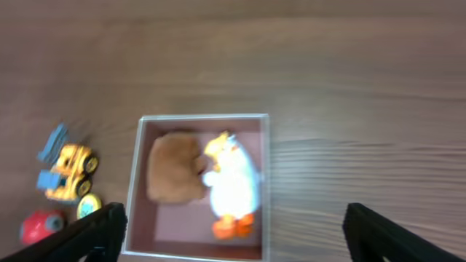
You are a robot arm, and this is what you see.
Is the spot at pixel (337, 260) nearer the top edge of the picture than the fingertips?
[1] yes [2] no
[2] no
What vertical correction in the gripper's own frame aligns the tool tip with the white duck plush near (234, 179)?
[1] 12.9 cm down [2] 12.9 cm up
[1] 12.9 cm down
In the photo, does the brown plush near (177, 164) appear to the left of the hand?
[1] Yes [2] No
[1] Yes
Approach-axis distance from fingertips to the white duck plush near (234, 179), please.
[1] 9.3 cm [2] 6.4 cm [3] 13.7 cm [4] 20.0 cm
[4] 20.0 cm
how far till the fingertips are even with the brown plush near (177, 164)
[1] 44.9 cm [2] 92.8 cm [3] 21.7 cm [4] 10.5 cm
[3] 21.7 cm
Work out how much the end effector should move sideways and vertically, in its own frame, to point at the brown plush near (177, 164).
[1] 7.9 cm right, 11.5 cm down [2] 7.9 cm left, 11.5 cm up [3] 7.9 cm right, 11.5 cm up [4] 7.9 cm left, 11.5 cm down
[4] 7.9 cm left, 11.5 cm down
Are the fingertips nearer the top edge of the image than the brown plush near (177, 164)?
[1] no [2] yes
[1] no
